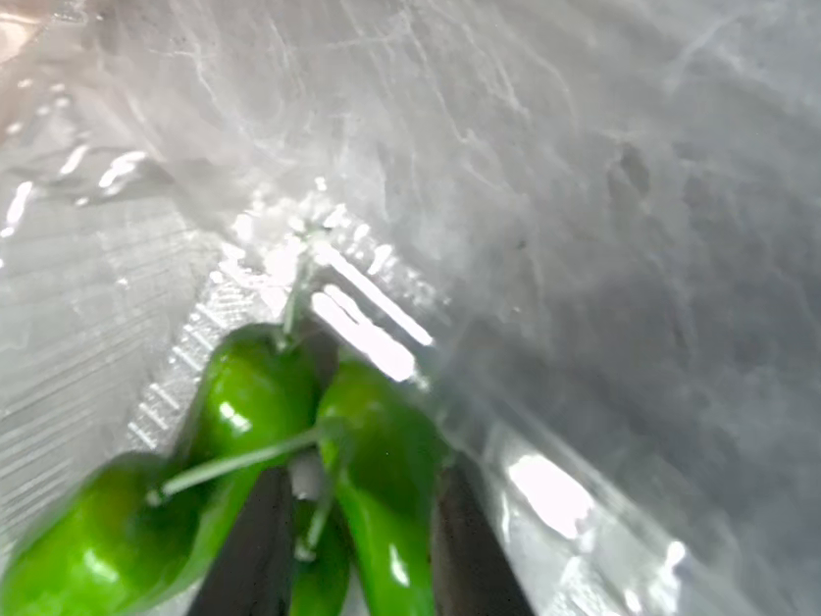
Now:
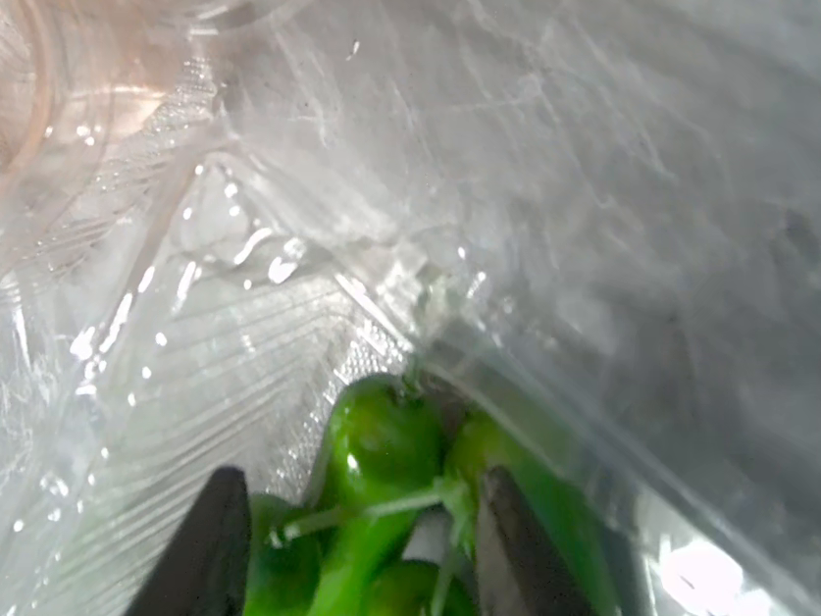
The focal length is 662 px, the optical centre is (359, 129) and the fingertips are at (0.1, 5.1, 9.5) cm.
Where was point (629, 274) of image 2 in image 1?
[484, 204]
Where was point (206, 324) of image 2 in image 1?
[50, 249]
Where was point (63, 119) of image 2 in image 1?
out of view
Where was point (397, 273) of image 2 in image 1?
[257, 203]
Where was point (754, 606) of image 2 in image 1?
[582, 509]
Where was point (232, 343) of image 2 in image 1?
[85, 273]
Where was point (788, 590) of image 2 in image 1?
[611, 496]
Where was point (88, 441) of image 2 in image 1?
out of view
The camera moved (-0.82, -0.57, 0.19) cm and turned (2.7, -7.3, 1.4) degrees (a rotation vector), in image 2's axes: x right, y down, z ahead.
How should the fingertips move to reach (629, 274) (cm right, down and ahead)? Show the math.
Same point in image 1: (484, 204)
Lens distortion: small
Without the rotation = (484, 204) rotated by (-2.7, 7.3, -1.4) degrees = (577, 235)
Shift in x = 577 - 629 = -52 px
Pixels from centre = 577 - 359 = 218 px
Depth = (focal length * move right - pixels from centre * move ahead) / shift = (662 * (-0.82) - 218 * 0.19) / (-52) = (-542.84 - 41.42) / (-52) = -584.26 / (-52) = 11.2 cm
Right of the camera ≈ 4.6 cm
Down from the camera ≈ 2.3 cm
Offset = (right, down, depth) - fingertips = (4.6, 2.3, 11.2) - (0.1, 5.1, 9.5) = (4.5, -2.8, 1.7) cm
Between the fingers? no
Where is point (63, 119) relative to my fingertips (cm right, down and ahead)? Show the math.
Same point in image 1: out of view, so can't triangulate
Depth ≈ 18.8 cm
Right of the camera = (x - centre x) * depth / focal length = (63 - 359) * 18.8 / 662 = -8.4 cm
Down from the camera = (y - centre y) * depth / focal length = (119 - 129) * 18.8 / 662 = -0.3 cm
Offset = (right, down, depth) - fingertips = (-8.4, -0.3, 18.8) - (0.1, 5.1, 9.5) = (-8.5, -5.4, 9.3) cm
Between the fingers? no
